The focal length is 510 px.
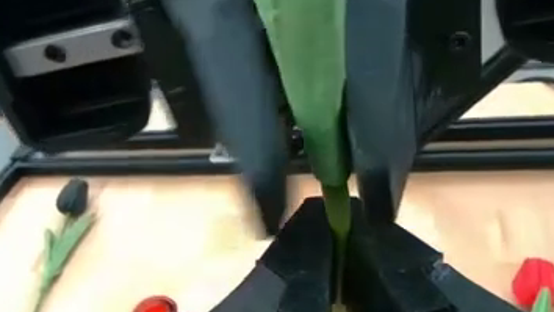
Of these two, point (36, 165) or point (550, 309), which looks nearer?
point (550, 309)

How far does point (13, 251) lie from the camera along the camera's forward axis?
1.887 feet

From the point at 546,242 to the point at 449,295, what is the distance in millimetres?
456

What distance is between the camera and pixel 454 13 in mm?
121

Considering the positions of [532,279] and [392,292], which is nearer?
[392,292]

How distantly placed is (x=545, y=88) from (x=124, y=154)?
550 millimetres

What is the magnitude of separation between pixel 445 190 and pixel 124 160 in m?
0.393

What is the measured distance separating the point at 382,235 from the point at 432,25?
63 millimetres

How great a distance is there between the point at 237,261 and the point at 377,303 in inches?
17.55

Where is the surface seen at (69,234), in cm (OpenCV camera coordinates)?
(-23.3, 8.8, 57.5)

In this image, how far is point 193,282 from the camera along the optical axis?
0.495m

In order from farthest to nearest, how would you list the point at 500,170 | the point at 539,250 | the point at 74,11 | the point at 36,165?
the point at 36,165
the point at 500,170
the point at 539,250
the point at 74,11

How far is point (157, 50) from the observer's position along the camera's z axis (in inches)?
5.03

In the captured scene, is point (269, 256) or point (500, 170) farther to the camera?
point (500, 170)

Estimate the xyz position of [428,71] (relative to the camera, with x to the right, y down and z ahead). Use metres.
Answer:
(0.039, -0.022, 0.129)

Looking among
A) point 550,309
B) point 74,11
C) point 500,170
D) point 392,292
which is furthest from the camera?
point 500,170

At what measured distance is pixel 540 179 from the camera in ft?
1.710

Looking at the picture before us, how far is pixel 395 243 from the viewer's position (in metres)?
0.082

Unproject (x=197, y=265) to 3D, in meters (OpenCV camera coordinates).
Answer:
(-0.079, 0.109, 0.513)

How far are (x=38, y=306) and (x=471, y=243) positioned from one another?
0.424 metres

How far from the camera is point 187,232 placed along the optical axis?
0.553m

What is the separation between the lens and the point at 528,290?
39.3cm

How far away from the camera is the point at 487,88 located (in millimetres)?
484
